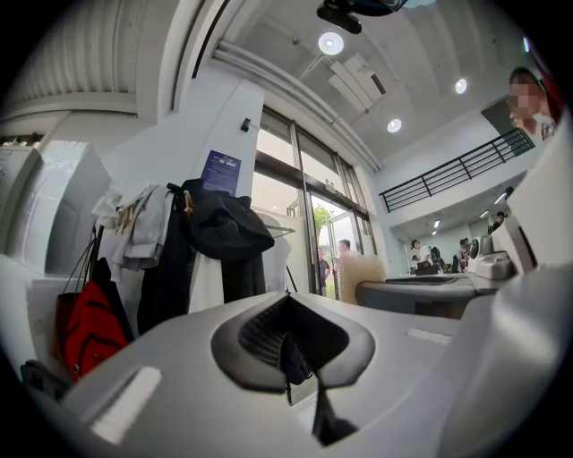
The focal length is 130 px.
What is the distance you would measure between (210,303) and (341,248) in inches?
95.43

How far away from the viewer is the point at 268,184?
74.22 inches

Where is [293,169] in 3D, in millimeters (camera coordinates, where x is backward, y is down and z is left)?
(-2133, -947, -128)

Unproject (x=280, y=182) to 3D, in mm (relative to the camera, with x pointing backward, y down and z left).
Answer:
(-2059, -686, 76)

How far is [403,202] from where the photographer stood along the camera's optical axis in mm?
3962

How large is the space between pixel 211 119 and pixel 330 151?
3776 mm

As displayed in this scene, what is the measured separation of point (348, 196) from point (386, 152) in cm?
354.5

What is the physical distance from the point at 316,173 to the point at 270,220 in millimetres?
2299

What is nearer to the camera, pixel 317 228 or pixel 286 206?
pixel 286 206

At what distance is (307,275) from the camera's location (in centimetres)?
172.2

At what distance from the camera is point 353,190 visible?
399.0cm

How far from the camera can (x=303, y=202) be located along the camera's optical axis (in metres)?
2.076

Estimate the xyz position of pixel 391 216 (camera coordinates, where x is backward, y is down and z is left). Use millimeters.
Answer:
(-4169, -379, -3875)

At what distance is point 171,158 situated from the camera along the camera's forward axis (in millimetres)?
806

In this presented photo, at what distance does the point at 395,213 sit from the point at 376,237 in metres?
1.667

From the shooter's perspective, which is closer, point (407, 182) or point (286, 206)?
point (286, 206)

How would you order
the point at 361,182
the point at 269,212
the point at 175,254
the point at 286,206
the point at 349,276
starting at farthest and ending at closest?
the point at 361,182 → the point at 286,206 → the point at 269,212 → the point at 175,254 → the point at 349,276

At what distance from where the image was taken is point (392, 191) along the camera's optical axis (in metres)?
4.313

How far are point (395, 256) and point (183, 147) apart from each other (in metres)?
5.558

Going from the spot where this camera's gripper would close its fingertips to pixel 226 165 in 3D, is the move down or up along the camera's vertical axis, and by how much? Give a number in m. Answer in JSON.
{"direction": "up", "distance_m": 0.603}

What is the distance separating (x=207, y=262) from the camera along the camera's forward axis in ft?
1.458

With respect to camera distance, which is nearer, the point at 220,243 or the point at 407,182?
the point at 220,243

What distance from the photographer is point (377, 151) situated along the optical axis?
4.453 m

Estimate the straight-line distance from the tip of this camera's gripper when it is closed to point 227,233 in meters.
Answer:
0.427

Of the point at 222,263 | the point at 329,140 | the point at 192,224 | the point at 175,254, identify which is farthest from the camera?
the point at 329,140

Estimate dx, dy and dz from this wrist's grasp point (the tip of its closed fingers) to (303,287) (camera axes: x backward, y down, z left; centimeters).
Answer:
(-150.3, 72.6, -21.4)

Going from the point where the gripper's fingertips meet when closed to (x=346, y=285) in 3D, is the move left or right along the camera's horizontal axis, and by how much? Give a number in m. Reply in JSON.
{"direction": "right", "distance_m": 0.058}
